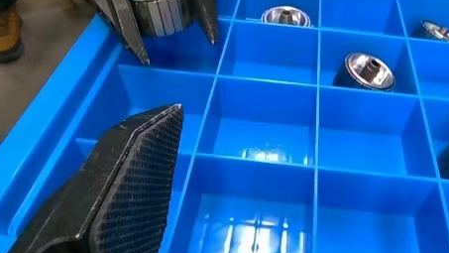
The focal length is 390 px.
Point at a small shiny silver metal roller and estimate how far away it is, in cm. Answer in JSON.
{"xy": [364, 71], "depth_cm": 23.2}
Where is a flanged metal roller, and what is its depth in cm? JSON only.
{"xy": [162, 10], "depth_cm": 20.6}
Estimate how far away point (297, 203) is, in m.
0.198
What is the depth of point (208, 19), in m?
0.218
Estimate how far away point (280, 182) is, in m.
0.184
